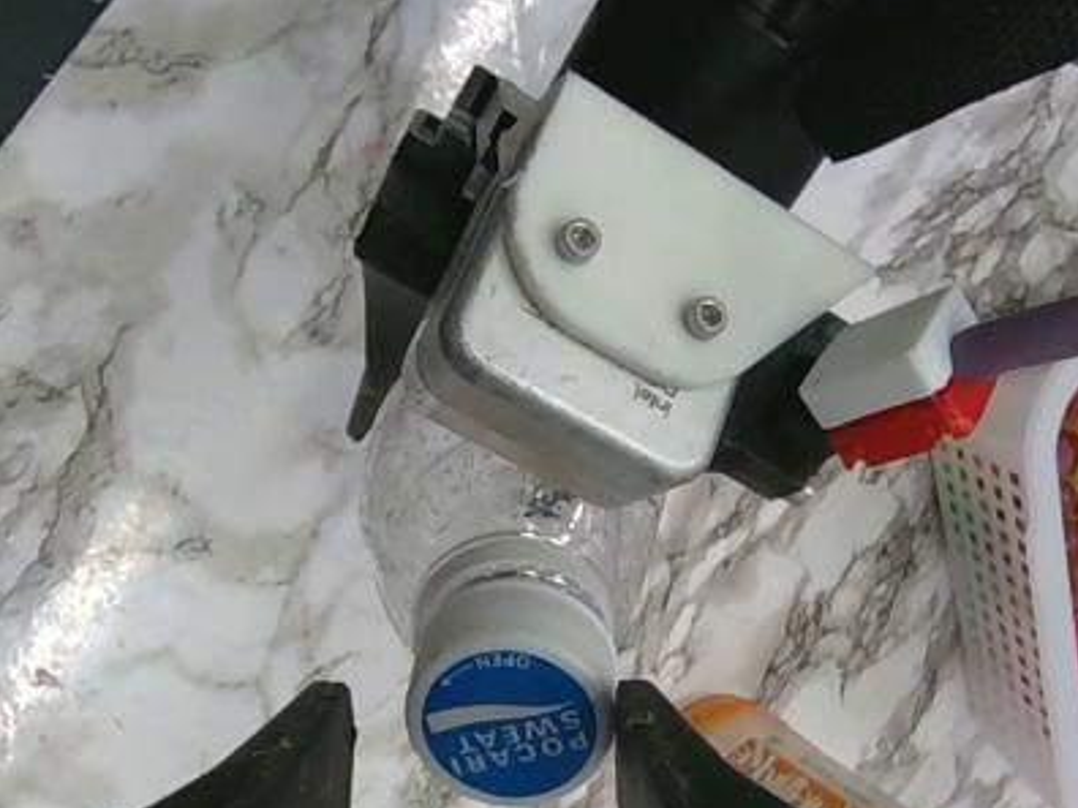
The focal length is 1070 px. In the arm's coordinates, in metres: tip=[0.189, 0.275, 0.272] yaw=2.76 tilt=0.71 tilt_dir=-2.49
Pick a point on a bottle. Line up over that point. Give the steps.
Bottle: at (507, 575)
Spot straight below the gripper: (480, 707)
Gap right in the picture ≈ 0.009 m
Gap up in the picture ≈ 0.015 m
Picture right, in the arm's axes = (cos(yaw), sin(yaw)) = (cos(2.76), sin(2.76)) = (-0.928, 0.372)
Picture up, in the arm's axes = (-sin(yaw), cos(yaw)) = (-0.372, -0.928)
Move = gap right × picture right + gap up × picture up = 0.009 × (-0.928, 0.372) + 0.015 × (-0.372, -0.928) = (-0.014, -0.011) m
Goal = tip + move = (0.189, 0.275) + (-0.014, -0.011) = (0.175, 0.264) m
Distance to move = √((-0.014)² + (-0.011)²) = 0.018 m
Lined up before the move (within 0.02 m)? 0.018 < 0.02, so yes
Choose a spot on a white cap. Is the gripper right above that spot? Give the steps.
White cap: at (513, 681)
Spot straight below the gripper: (480, 707)
Gap right in the picture ≈ 0.004 m
Gap up in the picture ≈ 0.004 m
Picture right, in the arm's axes = (cos(yaw), sin(yaw)) = (cos(2.76), sin(2.76)) = (-0.928, 0.372)
Picture up, in the arm's axes = (-sin(yaw), cos(yaw)) = (-0.372, -0.928)
Move = gap right × picture right + gap up × picture up = 0.004 × (-0.928, 0.372) + 0.004 × (-0.372, -0.928) = (-0.005, -0.002) m
Goal = tip + move = (0.189, 0.275) + (-0.005, -0.002) = (0.184, 0.273) m
Distance to move = √((-0.005)² + (-0.002)²) = 0.005 m
Lined up (within 0.02 m)? 0.005 < 0.02, so yes
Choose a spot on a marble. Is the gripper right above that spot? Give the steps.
Marble: at (47, 548)
Spot straight below the gripper: (480, 707)
Gap right in the picture ≈ -0.059 m
Gap up in the picture ≈ -0.032 m (as if seen from straight overhead; perspective puts the point's pixel above the landing spot)
Picture right, in the arm's axes = (cos(yaw), sin(yaw)) = (cos(2.76), sin(2.76)) = (-0.928, 0.372)
Picture up, in the arm's axes = (-sin(yaw), cos(yaw)) = (-0.372, -0.928)
Move = gap right × picture right + gap up × picture up = -0.059 × (-0.928, 0.372) + (-0.032) × (-0.372, -0.928) = (0.067, 0.008) m
Goal = tip + move = (0.189, 0.275) + (0.067, 0.008) = (0.256, 0.283) m
Distance to move = √(0.067² + 0.008²) = 0.067 m
Lined up (within 0.02 m)? 0.067 ≥ 0.02, so no
